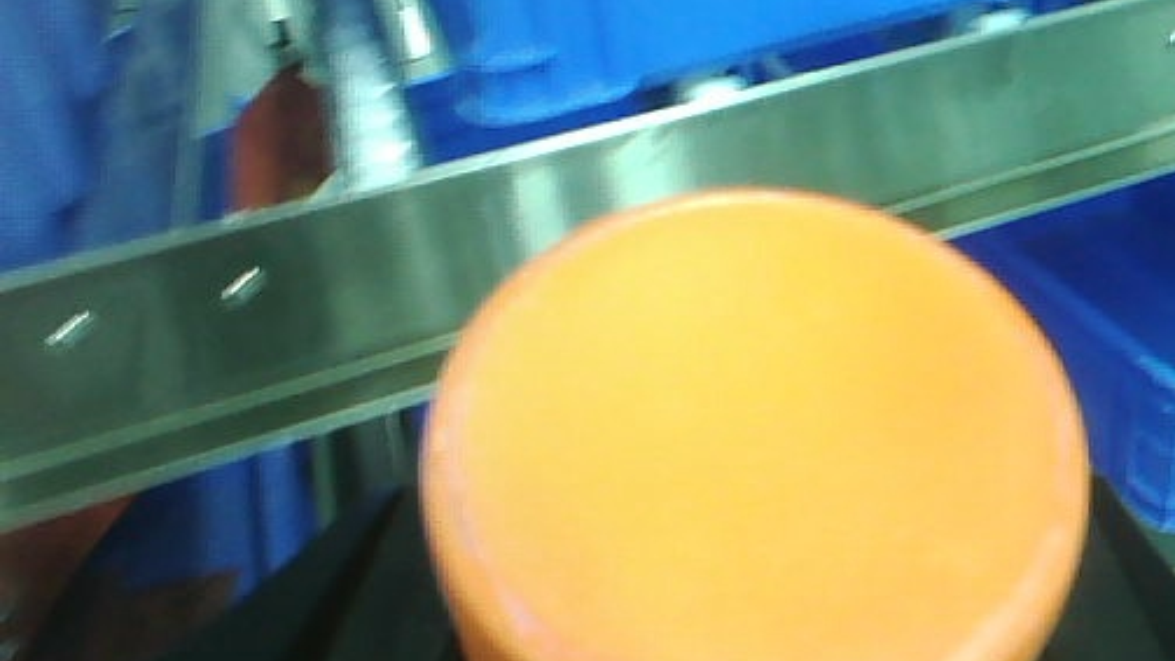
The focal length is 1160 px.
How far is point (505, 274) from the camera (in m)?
0.46
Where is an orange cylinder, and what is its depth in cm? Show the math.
Location: (753, 465)
Edge pixels: (423, 512), (1087, 512)
Span in pixels = 1087 - 423 = 664 px
Physical span ≈ 4.6 cm
Distance = focal length * physical span / span in pixels = 1160 * 4.6 / 664 = 8.0 cm
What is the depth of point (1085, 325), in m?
0.94
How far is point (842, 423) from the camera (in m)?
0.09
